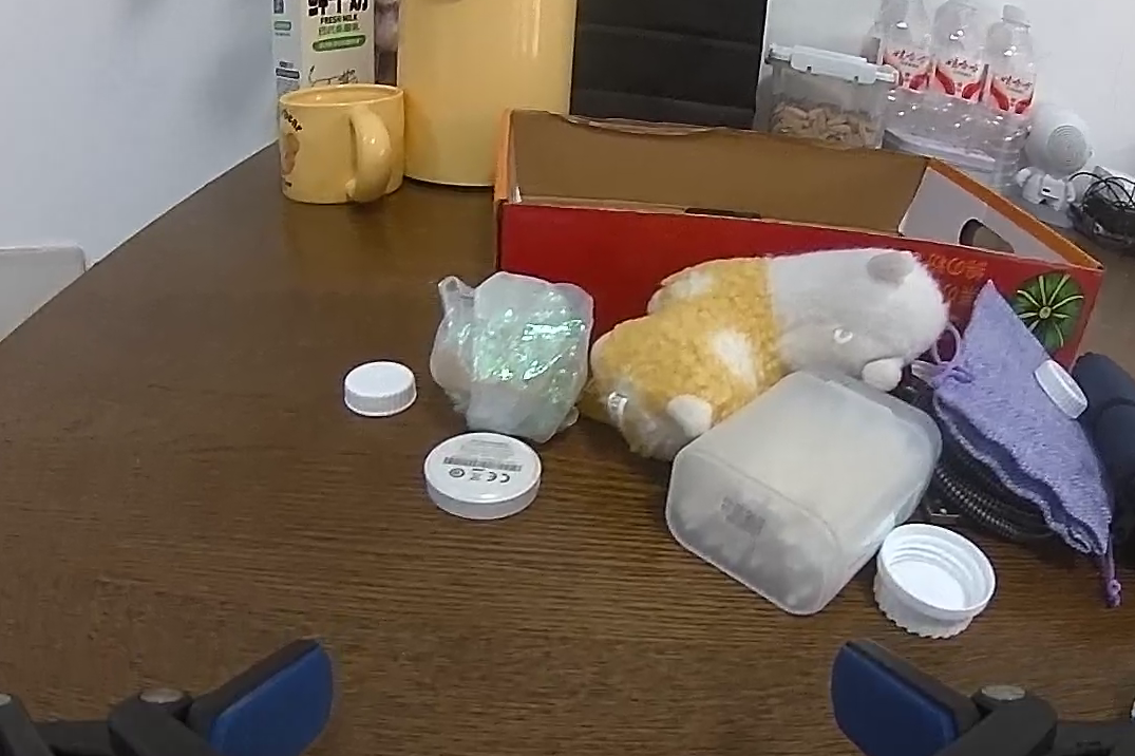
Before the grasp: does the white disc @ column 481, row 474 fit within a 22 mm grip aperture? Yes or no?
no
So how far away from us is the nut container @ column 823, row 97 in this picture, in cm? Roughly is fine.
63
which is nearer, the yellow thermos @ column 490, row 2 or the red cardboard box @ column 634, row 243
red cardboard box
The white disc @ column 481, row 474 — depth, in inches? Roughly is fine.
11
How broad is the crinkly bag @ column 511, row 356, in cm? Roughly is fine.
6
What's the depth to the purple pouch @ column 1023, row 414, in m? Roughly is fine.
0.27
